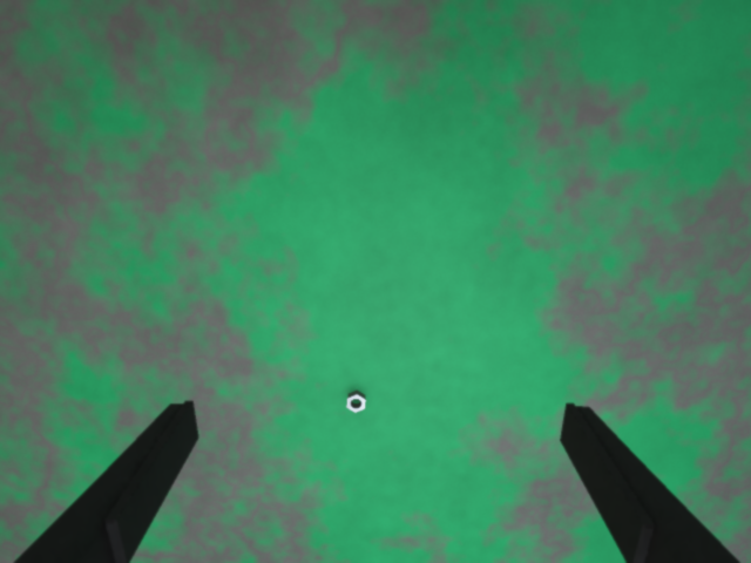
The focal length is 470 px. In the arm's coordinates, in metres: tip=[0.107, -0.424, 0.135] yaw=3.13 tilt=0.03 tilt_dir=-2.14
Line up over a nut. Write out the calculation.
Nut: pixel (356, 406)
Spot straight below the gripper: (375, 279)
Gap right in the picture ~ -0.010 m
Gap up in the picture ~ -0.072 m
Picture right, in the arm's axes = (cos(yaw), sin(yaw)) = (cos(3.13), sin(3.13)) = (-1.000, 0.012)
Picture up, in the arm's axes = (-sin(yaw), cos(yaw)) = (-0.012, -1.000)
Move = gap right * picture right + gap up * picture up = -0.010 * (-1.000, 0.012) + (-0.072) * (-0.012, -1.000) = (0.011, 0.072) m
Target = tip + move = (0.107, -0.424) + (0.011, 0.072) = (0.118, -0.352) m
Distance to move = sqrt(0.011**2 + 0.072**2) = 0.073 m
Lined up already (within 0.02 m)? 0.073 >= 0.02, so no
